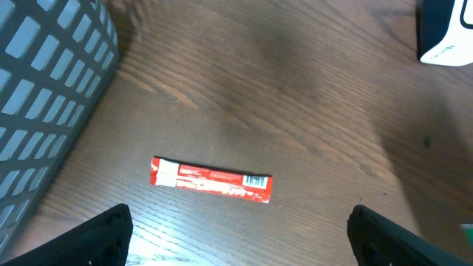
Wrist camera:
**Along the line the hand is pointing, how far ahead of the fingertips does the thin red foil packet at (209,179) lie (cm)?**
Roughly 18.6 cm ahead of the tips.

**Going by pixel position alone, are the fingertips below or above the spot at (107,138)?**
In the picture, the fingertips are below the spot at (107,138).

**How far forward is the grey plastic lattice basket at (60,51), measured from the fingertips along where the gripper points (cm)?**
Roughly 13.3 cm.

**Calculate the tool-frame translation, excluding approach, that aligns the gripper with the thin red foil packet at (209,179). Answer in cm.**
The alignment correction needed for the thin red foil packet at (209,179) in the end effector's frame is 3.7 cm to the left and 12.1 cm down.

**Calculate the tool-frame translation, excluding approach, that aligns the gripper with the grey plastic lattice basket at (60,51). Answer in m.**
Move 0.145 m to the left and 0.047 m up.

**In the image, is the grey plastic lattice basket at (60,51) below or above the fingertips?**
In the image, the grey plastic lattice basket at (60,51) is above the fingertips.

